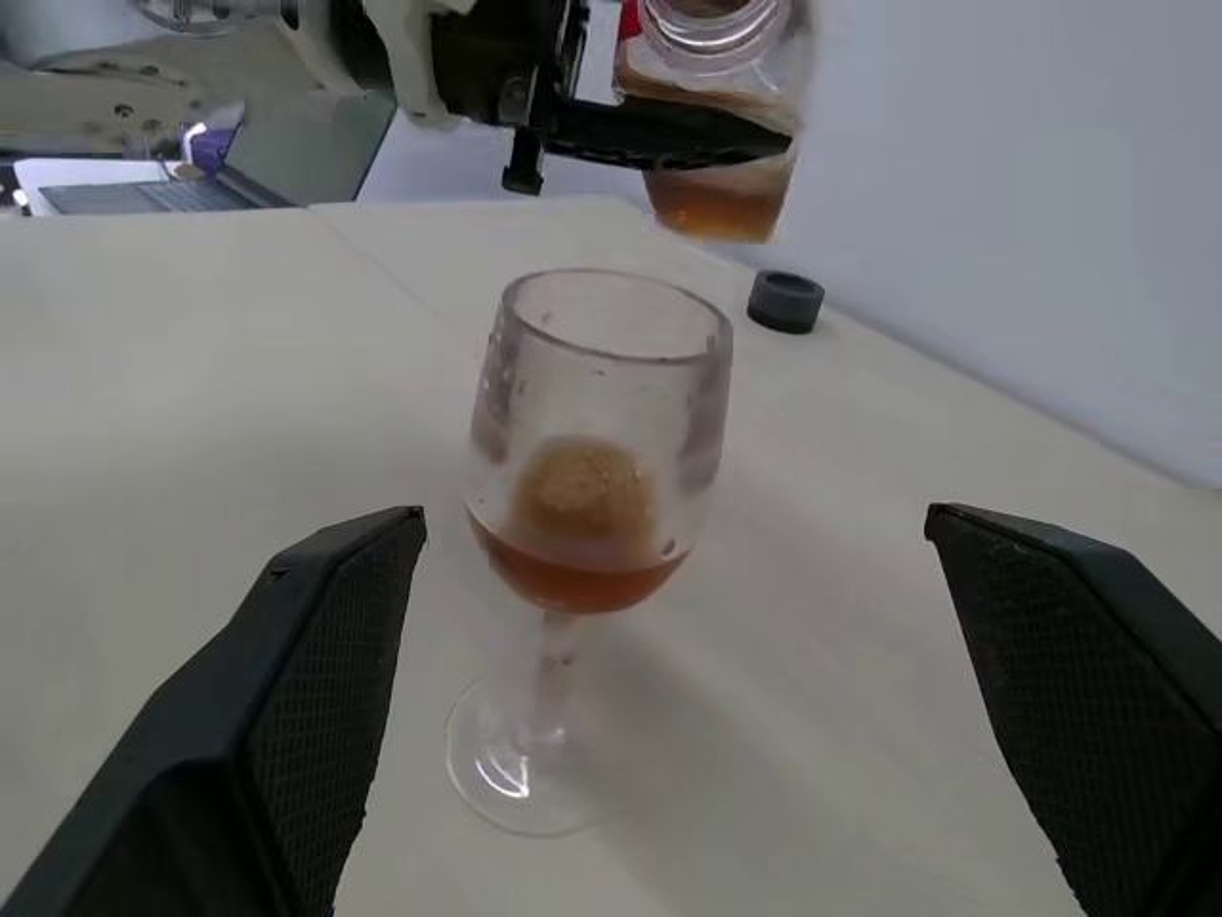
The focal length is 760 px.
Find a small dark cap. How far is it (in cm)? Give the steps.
Pixel: (783, 298)
Edge pixels: (750, 291), (817, 313)
Size in pixels = sqrt((817 - 750)^2 + (313 - 291)^2) = 71 px
Real size: about 6.1 cm
Distance from the camera = focal length * real size / size in pixels = 760 * 6.1 / 71 = 65.3 cm
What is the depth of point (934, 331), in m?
0.684
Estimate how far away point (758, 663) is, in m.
0.333
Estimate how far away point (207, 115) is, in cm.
25.8
